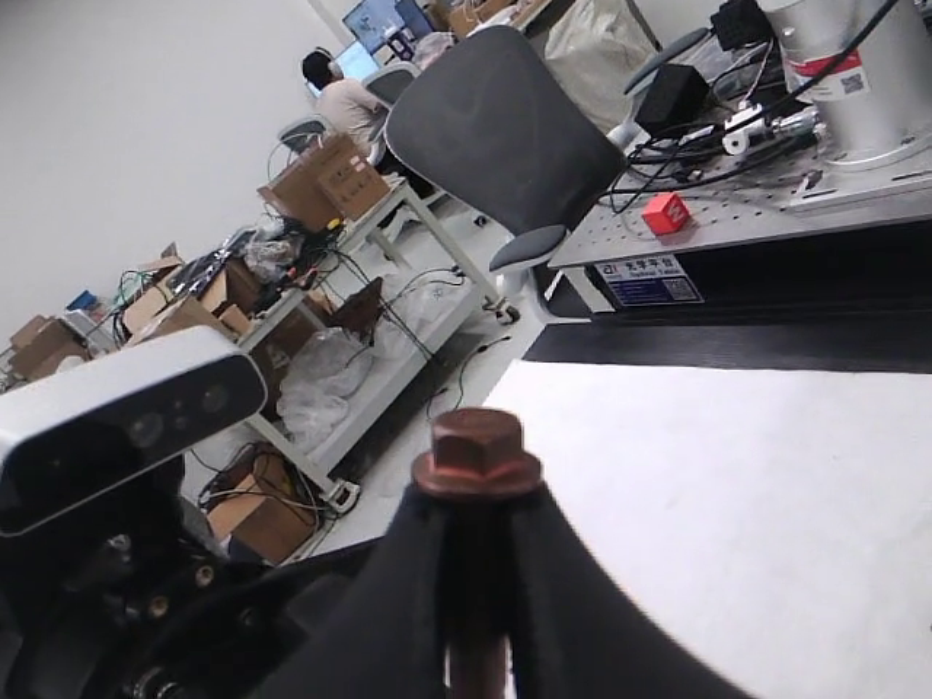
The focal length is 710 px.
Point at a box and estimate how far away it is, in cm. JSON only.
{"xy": [264, 523], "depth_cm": 211.9}
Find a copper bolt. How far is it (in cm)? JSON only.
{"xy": [476, 459], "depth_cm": 10.2}
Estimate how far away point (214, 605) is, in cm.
20.4
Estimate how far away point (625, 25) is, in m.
2.430
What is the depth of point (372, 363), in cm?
270.2
